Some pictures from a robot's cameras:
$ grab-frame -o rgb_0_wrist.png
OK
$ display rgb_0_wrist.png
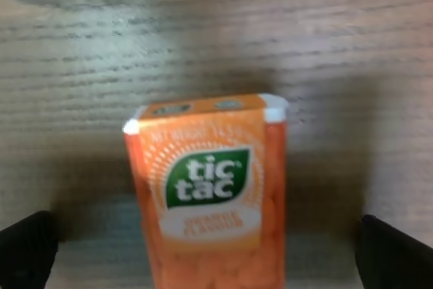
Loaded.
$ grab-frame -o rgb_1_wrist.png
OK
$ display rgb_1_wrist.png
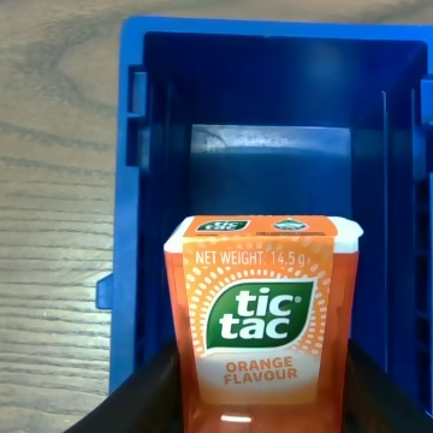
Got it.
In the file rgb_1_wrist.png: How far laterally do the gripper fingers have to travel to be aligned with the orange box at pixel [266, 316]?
0.3 cm to the right
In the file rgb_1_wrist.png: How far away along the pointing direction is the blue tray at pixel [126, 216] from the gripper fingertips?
2.5 cm
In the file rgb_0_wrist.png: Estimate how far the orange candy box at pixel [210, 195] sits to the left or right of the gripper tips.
0.3 cm to the right
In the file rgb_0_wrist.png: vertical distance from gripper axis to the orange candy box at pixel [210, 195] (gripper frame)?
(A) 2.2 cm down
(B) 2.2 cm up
(B)
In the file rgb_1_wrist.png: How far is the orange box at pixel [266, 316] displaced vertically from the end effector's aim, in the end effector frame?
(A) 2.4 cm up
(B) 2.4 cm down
(A)
